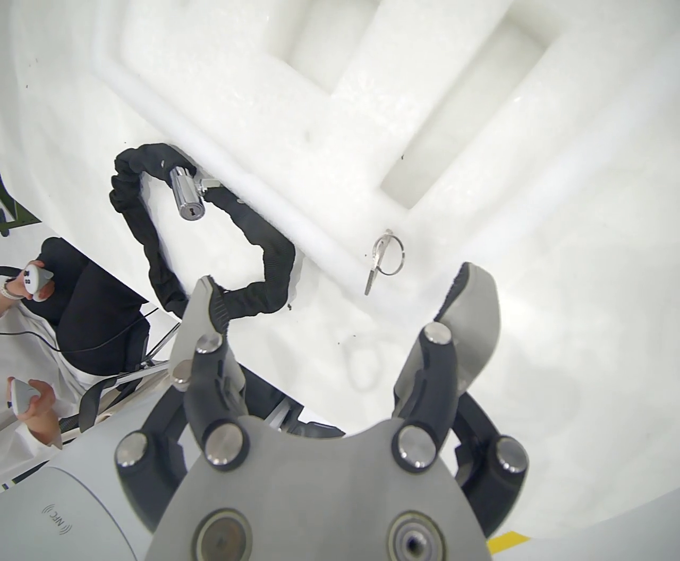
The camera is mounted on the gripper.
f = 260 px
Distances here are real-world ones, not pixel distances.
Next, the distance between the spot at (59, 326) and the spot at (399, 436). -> 0.937 meters
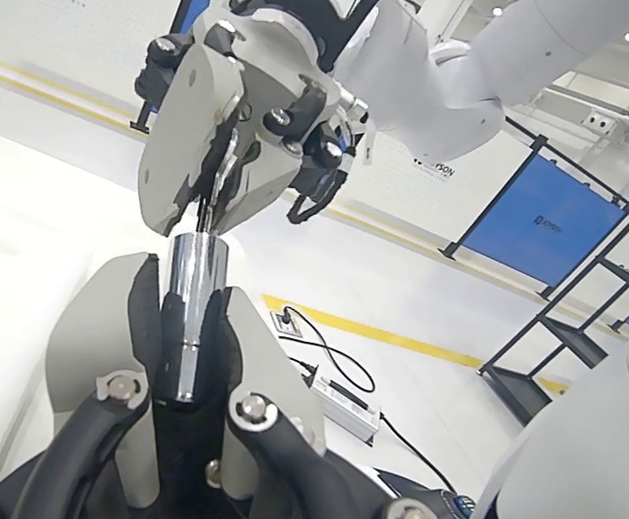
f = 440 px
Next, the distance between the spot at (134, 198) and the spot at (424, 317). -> 2.366 meters
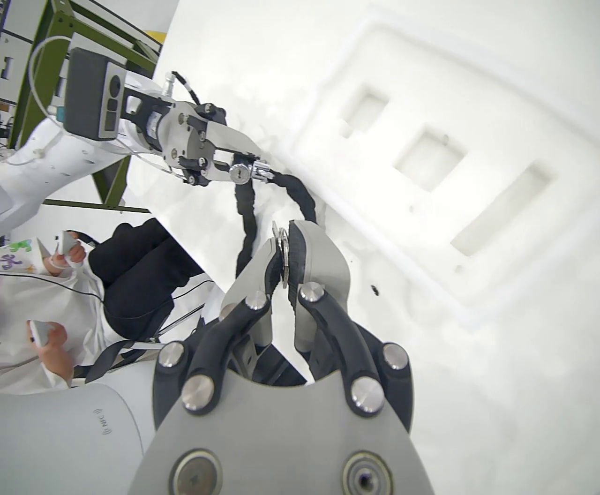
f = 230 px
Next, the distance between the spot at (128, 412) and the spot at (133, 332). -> 0.547 meters
